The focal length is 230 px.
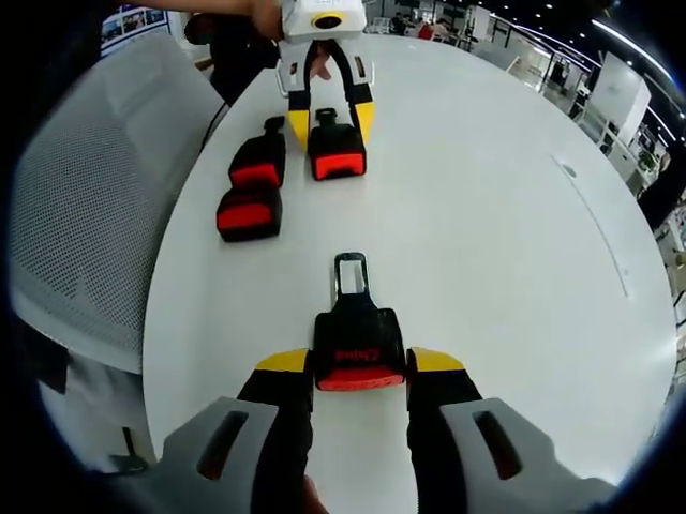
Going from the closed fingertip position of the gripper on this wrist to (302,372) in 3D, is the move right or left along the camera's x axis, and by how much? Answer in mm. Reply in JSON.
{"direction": "left", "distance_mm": 24}

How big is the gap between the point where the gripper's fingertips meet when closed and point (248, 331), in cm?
7.6

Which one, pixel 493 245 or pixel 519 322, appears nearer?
pixel 519 322

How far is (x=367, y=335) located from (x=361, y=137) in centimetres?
17.7

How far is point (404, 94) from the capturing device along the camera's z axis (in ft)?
1.077

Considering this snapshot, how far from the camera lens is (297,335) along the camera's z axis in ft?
0.450

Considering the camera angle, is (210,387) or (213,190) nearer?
(210,387)

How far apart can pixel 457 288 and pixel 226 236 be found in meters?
0.180

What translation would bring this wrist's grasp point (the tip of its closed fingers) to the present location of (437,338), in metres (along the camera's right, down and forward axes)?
(0.053, -0.007, 0.010)

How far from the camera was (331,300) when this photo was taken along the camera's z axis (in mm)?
149

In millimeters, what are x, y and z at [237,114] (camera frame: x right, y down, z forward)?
(-200, -249, 304)

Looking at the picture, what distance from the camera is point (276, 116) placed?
286mm

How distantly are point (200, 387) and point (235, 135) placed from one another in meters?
0.311

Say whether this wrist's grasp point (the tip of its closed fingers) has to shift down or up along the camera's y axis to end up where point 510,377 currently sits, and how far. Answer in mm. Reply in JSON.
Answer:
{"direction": "down", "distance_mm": 27}

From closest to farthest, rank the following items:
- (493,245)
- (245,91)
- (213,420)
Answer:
(213,420)
(493,245)
(245,91)

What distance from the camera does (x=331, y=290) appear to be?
6.01 inches

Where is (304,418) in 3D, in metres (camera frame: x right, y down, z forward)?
(-0.017, 0.058, 0.065)

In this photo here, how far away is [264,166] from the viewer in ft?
0.574

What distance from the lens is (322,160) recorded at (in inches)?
7.26

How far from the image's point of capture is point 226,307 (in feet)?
0.473

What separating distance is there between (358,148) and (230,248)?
0.140m

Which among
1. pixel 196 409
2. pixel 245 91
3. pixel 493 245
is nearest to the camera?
pixel 196 409

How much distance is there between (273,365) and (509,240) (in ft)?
0.696

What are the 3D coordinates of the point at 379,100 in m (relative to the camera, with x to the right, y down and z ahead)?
(0.047, -0.259, 0.310)

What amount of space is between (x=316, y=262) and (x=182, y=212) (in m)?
0.166

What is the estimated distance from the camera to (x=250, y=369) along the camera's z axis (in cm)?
12.4

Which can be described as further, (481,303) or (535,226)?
(535,226)
